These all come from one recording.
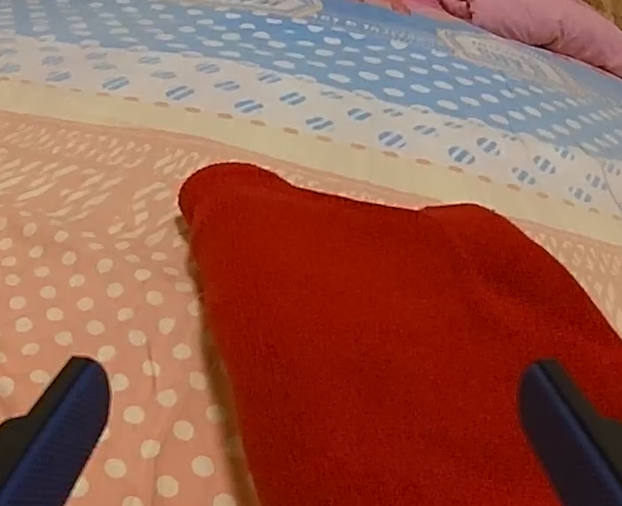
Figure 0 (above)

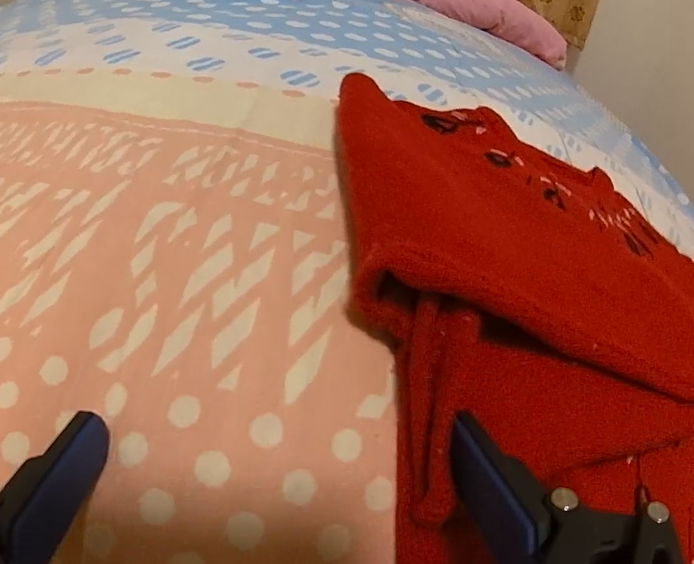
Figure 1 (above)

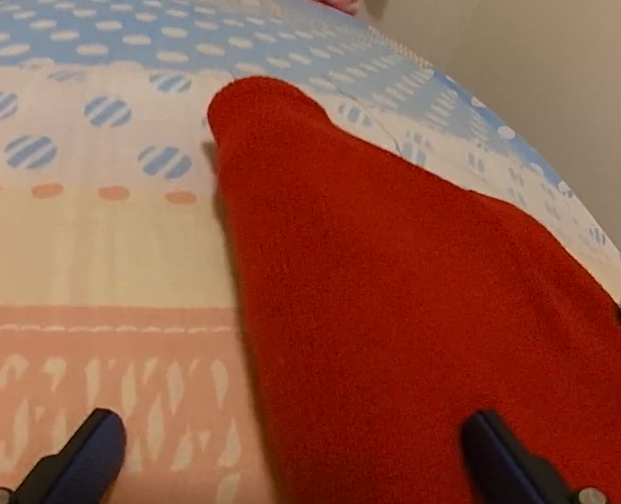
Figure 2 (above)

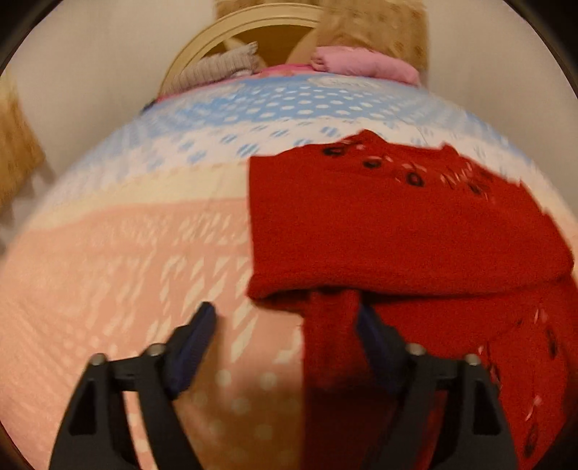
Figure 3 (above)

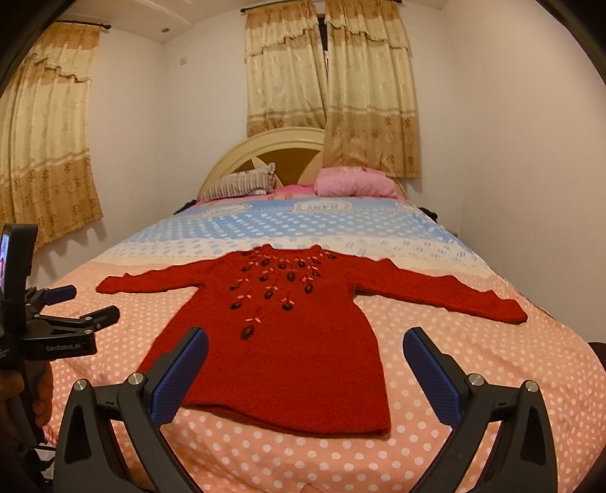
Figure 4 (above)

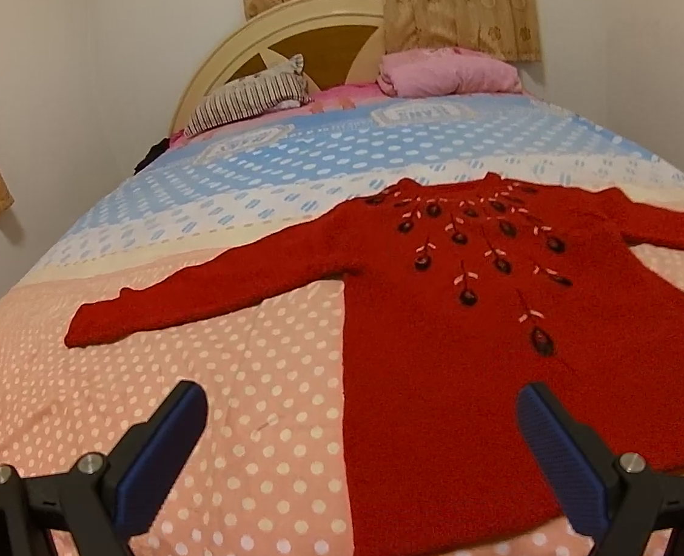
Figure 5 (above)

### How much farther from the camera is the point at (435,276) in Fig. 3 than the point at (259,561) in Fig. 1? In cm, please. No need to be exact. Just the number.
3

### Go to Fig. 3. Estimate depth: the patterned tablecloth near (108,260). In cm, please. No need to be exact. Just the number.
18

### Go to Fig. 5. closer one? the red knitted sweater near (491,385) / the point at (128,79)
red knitted sweater near (491,385)

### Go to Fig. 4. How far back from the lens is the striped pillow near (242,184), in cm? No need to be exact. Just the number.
177

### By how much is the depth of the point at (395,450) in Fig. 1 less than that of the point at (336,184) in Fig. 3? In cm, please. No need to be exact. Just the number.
7

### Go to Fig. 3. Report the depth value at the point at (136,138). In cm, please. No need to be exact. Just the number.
46

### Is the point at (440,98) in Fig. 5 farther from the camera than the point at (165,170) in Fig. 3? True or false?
true

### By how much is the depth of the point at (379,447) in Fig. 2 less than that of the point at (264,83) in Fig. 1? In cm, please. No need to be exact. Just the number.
16

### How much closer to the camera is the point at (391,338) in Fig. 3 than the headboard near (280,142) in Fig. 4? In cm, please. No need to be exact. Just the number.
177

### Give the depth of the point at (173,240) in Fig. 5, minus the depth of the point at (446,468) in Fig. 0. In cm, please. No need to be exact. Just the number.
41

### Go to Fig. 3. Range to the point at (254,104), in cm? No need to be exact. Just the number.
46

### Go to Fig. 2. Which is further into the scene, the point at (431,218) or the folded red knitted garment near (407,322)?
point at (431,218)

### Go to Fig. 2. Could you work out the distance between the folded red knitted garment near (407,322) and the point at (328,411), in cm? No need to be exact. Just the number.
4

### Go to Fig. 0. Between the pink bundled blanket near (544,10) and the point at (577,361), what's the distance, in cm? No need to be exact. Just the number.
134

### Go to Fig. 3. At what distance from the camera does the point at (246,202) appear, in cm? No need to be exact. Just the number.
21

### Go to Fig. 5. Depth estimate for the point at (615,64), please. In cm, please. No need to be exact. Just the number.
143

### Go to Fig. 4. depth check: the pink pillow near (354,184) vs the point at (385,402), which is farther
pink pillow near (354,184)

